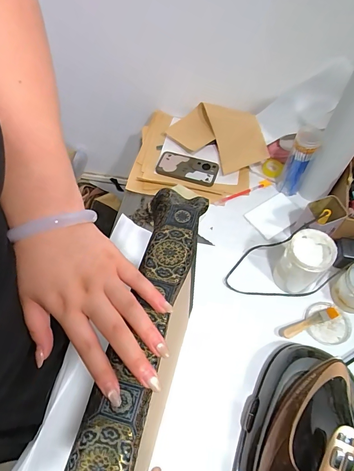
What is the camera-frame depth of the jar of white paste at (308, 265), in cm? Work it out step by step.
Edge pixels: (327, 235), (278, 288)
Real span parallel to the image plane ≈ 14.3 cm
Span in pixels = sqrt((327 - 278)^2 + (288 - 235)^2) = 72 px
Focal length ≈ 310 px
Distance = focal length * real span / span in pixels = 310 * 14.3 / 72 = 61.6 cm
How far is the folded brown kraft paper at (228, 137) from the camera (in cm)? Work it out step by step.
Edge pixels: (189, 112), (262, 161)
Real span parallel to the image plane ≈ 23.9 cm
Span in pixels = sqrt((262 - 189)^2 + (161 - 112)^2) = 88 px
Distance = focal length * real span / span in pixels = 310 * 23.9 / 88 = 84.2 cm
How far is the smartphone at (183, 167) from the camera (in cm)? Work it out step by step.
Edge pixels: (158, 161), (216, 176)
Real span parallel to the image plane ≈ 16.2 cm
Span in pixels = sqrt((216 - 158)^2 + (176 - 161)^2) = 60 px
Distance = focal length * real span / span in pixels = 310 * 16.2 / 60 = 83.7 cm
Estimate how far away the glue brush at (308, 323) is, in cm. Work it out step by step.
Edge pixels: (279, 335), (337, 309)
Real span parallel to the image plane ≈ 12.8 cm
Span in pixels = sqrt((337 - 279)^2 + (335 - 309)^2) = 64 px
Distance = focal length * real span / span in pixels = 310 * 12.8 / 64 = 62.0 cm
